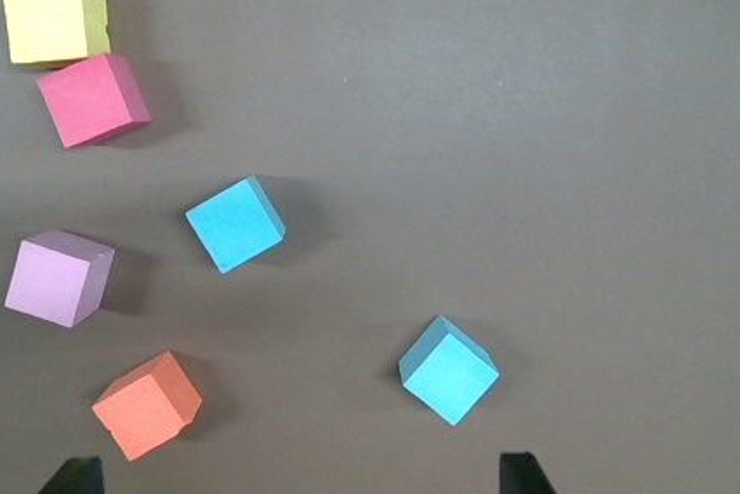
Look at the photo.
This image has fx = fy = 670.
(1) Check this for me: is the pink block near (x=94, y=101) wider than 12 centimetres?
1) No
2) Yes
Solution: 1) No
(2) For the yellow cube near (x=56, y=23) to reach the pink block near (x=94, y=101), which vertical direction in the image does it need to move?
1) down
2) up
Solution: 1) down
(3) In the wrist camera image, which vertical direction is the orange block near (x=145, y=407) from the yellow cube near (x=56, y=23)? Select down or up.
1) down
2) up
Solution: 1) down
